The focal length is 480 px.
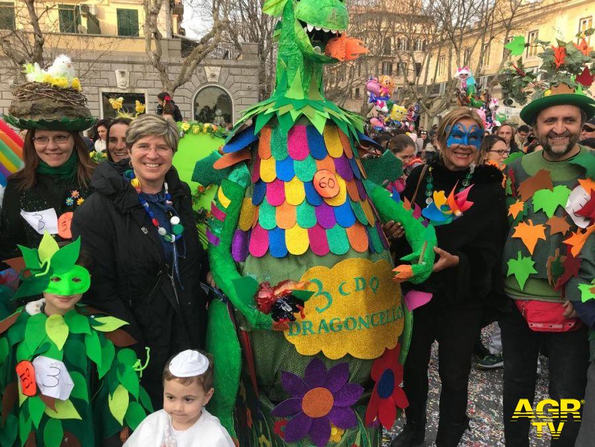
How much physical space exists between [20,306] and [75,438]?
62 cm

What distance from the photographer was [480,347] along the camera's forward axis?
3867 millimetres

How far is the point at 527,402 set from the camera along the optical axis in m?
2.35

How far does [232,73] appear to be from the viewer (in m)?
16.5

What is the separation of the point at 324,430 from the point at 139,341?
80cm

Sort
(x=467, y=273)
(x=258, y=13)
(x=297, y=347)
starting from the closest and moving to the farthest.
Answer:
(x=297, y=347)
(x=467, y=273)
(x=258, y=13)

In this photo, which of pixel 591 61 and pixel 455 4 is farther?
pixel 455 4

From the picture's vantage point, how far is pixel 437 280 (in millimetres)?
2227

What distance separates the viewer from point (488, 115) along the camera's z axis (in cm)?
457

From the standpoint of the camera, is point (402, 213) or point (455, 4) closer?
point (402, 213)

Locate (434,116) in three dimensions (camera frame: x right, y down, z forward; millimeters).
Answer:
(5417, -4249, 18906)

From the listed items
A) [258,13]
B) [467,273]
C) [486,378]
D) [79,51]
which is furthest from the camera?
[258,13]

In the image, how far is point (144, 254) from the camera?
183 centimetres

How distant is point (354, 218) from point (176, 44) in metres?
16.1

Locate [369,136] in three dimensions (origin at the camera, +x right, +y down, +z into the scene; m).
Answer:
(0.32, -0.39, 2.14)

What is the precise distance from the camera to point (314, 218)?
1823 mm

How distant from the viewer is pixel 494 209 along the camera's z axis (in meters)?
2.27

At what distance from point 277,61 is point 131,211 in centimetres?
87

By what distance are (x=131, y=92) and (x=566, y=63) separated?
16.0 meters

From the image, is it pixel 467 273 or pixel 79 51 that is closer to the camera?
pixel 467 273

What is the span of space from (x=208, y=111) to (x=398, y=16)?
29.4 feet

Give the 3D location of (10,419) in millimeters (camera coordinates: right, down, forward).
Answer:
(-1022, 698, 1699)

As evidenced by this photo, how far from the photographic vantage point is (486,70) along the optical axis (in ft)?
85.7
